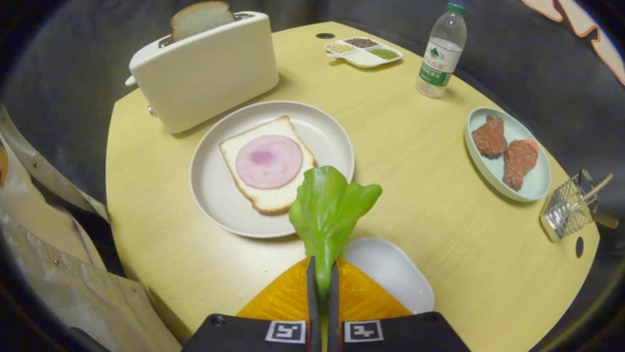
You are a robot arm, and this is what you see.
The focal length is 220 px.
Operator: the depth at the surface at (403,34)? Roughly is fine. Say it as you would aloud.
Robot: fifty-one centimetres
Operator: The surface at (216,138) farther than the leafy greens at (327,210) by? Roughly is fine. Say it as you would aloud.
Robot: fourteen centimetres
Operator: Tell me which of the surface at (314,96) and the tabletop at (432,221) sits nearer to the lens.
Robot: the tabletop at (432,221)
